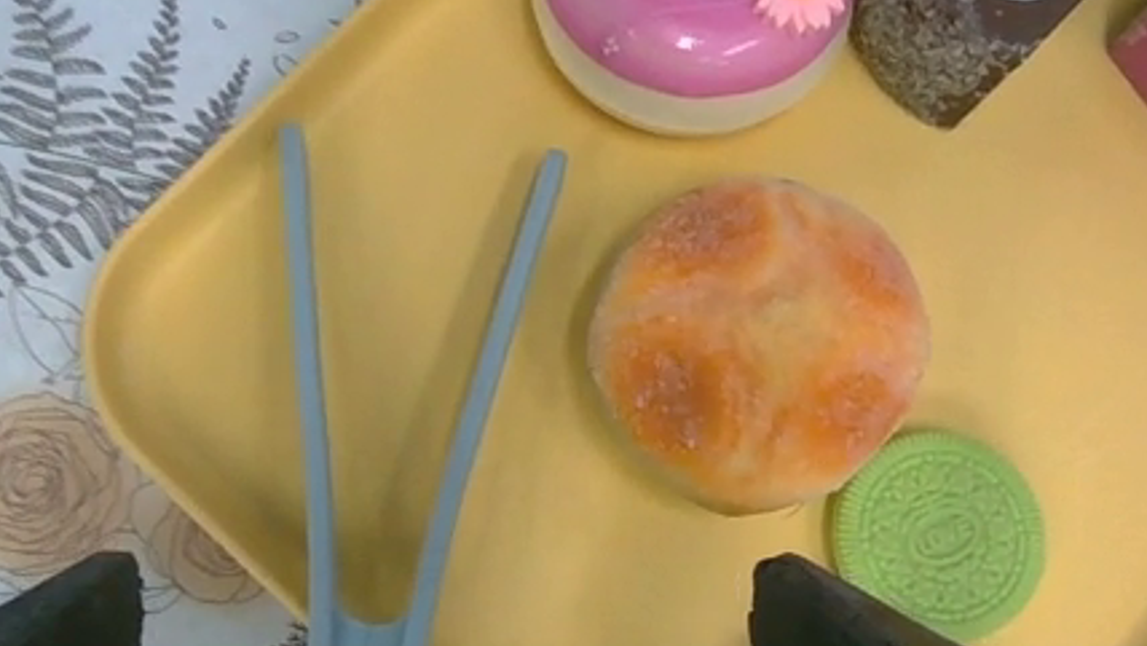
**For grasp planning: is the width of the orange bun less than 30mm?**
nope

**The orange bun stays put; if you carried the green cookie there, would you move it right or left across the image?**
left

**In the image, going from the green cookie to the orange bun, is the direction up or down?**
up

